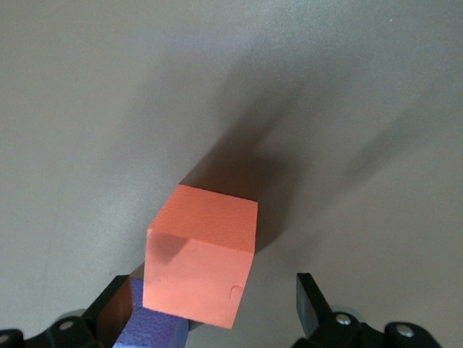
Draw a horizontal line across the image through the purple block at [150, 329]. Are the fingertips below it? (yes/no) No.
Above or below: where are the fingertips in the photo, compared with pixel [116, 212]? Below.
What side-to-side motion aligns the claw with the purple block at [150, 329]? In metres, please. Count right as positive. -0.052
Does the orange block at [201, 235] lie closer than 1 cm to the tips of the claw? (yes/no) No.
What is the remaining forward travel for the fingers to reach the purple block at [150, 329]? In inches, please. 1.6
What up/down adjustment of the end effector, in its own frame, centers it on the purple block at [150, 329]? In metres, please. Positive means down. 0.062
